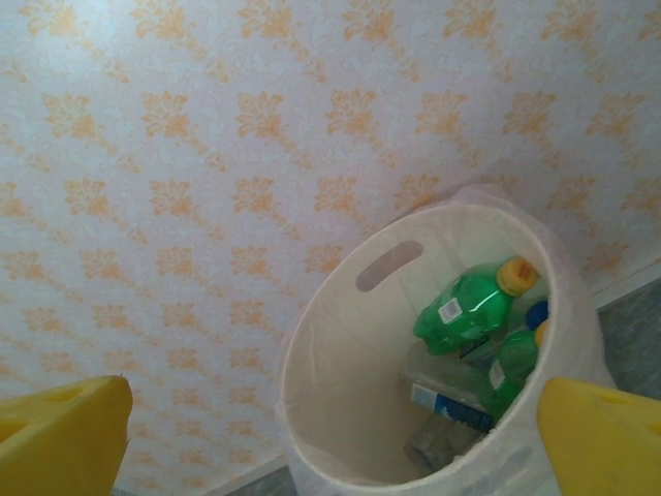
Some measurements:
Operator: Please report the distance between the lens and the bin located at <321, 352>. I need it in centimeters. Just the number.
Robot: 44.1
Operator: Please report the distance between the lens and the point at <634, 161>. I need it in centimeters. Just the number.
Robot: 45.9
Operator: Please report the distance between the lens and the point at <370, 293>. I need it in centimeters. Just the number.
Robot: 47.6
